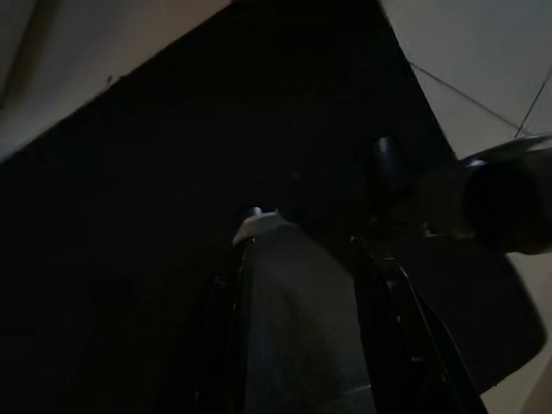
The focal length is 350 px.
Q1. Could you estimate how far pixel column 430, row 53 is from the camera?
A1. Roughly 64.9 centimeters

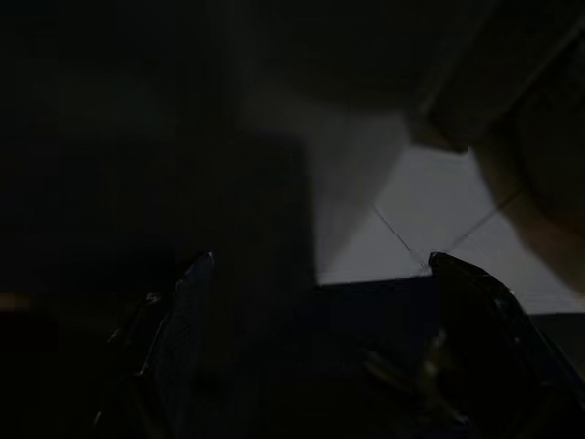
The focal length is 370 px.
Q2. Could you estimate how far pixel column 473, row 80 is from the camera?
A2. Roughly 82.1 centimeters

